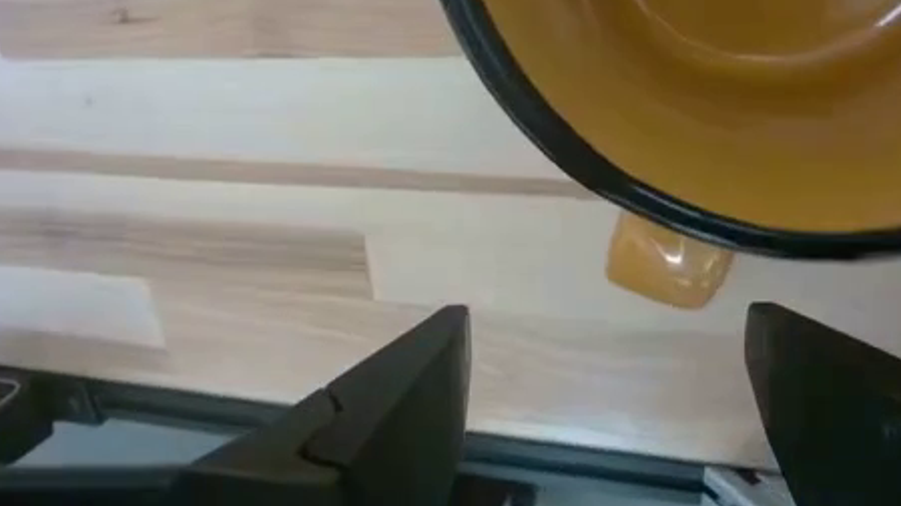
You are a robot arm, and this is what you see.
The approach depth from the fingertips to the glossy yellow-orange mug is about 8cm.
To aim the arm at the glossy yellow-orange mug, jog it 6cm right and 4cm up.
